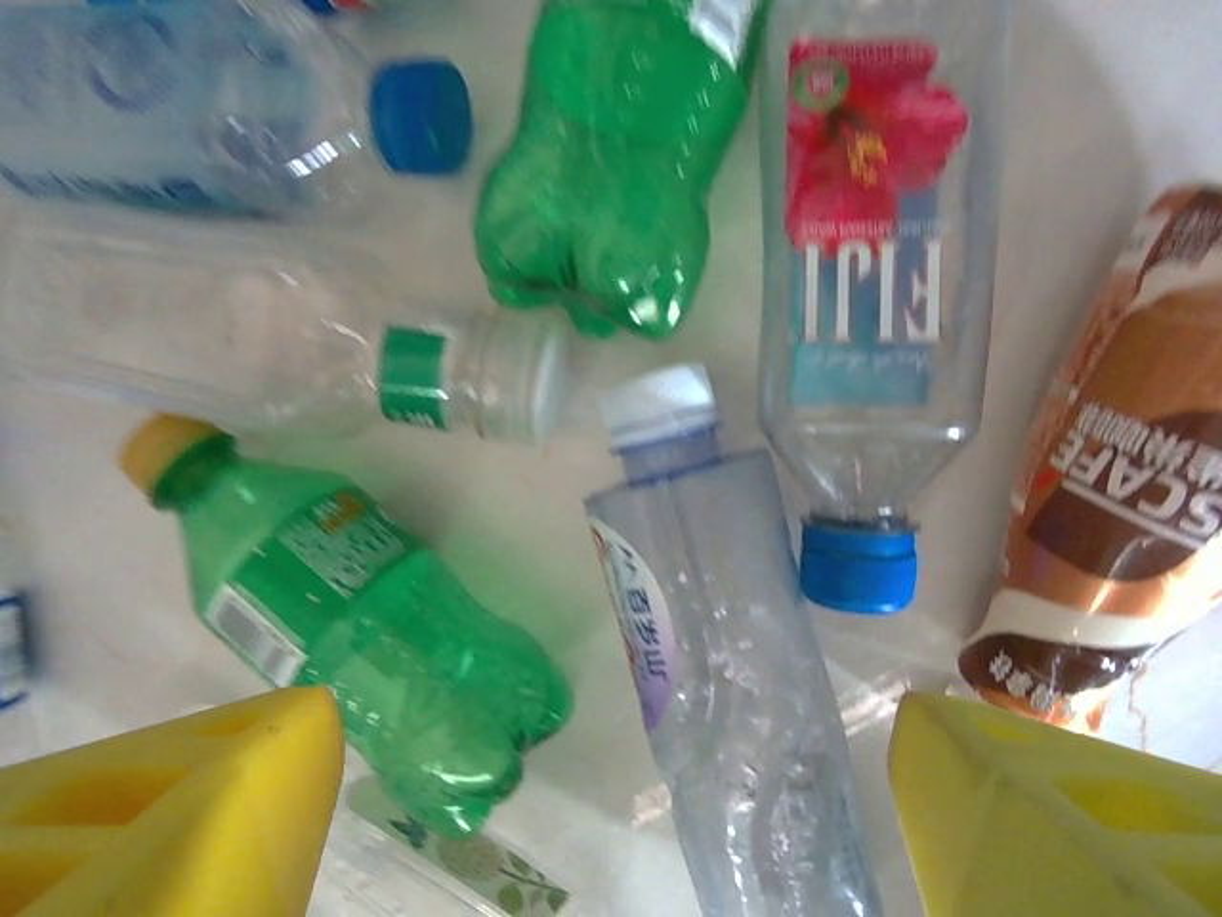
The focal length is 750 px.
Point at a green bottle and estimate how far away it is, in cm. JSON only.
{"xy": [312, 583], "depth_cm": 20.8}
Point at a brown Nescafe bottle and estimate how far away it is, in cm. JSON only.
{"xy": [1114, 545], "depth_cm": 17.3}
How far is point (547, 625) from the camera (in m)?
0.256
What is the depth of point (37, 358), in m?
0.220
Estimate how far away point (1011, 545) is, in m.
0.197
